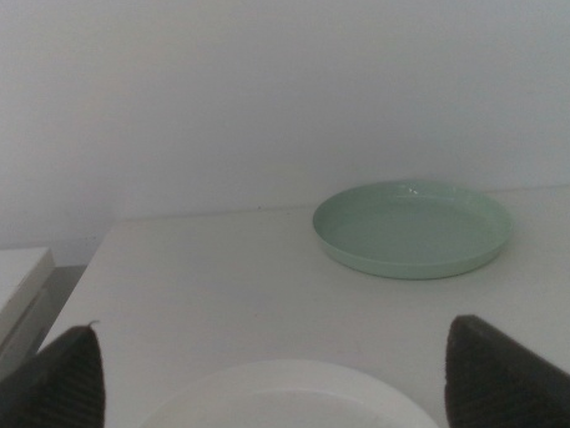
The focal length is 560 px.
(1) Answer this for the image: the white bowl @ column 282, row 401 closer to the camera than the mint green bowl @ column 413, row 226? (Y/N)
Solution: Y.
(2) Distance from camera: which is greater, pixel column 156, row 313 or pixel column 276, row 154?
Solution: It would be pixel column 276, row 154.
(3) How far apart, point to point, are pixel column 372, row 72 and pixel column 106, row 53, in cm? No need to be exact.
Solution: They're about 27 centimetres apart.
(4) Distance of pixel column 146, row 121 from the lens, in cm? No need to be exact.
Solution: About 60 centimetres from the camera.
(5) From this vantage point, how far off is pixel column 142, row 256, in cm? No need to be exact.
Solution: It's about 57 centimetres away.
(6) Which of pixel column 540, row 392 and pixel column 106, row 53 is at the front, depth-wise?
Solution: Closer: pixel column 540, row 392
